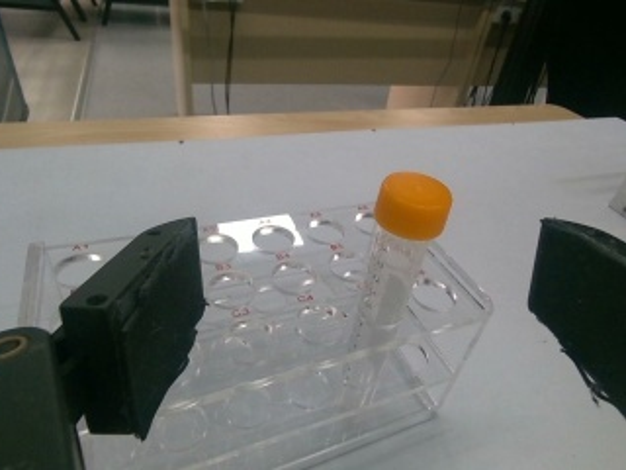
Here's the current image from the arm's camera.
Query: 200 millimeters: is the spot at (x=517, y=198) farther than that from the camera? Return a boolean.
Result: True
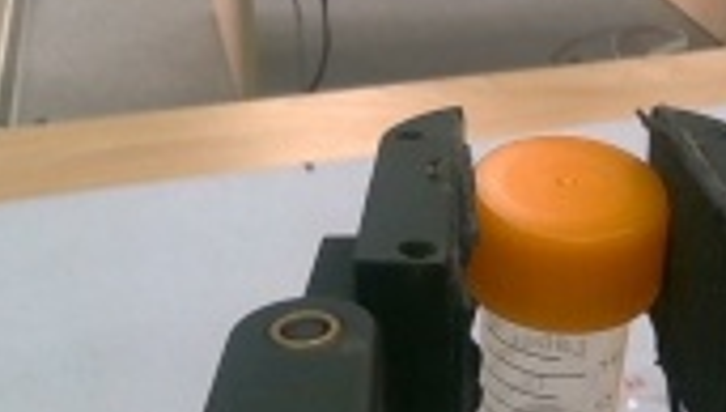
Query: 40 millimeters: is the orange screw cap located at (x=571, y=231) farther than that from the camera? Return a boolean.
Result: True
